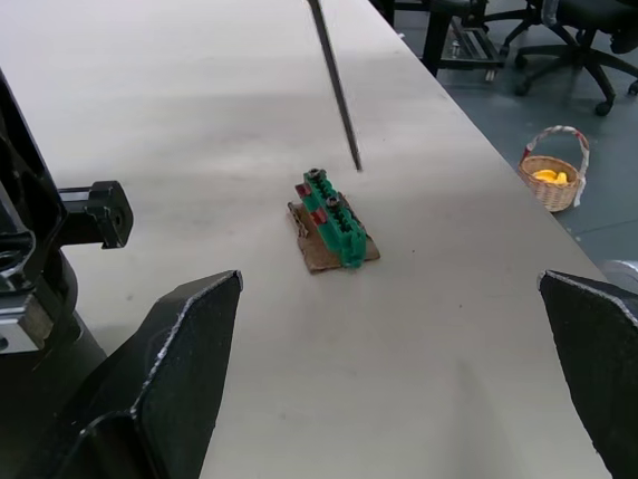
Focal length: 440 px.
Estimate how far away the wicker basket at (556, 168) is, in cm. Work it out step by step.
Physical span ≈ 18.3 cm
Opposite edges: (520, 162), (584, 173)
Span in pixels = √((584 − 520)² + (173 − 162)²) = 65 px
Distance from the camera = focal length × physical span ÷ span in pixels = 440 × 18.3 ÷ 65 = 123.9 cm
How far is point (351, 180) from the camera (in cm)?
20.0
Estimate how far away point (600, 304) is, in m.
0.078
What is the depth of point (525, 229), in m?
0.177
